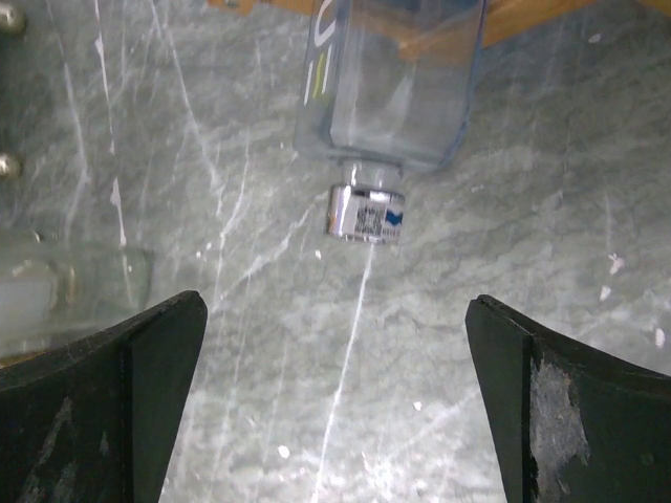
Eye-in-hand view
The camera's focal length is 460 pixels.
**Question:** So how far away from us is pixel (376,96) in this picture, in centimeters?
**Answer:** 17.5 cm

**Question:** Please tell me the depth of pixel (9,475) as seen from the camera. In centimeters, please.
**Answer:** 6.9 cm

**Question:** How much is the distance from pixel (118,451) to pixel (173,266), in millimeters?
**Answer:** 247 mm

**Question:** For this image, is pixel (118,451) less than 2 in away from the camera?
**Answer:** no

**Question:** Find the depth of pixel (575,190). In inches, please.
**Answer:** 9.0 in

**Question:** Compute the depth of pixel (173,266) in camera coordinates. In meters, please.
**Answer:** 0.334 m

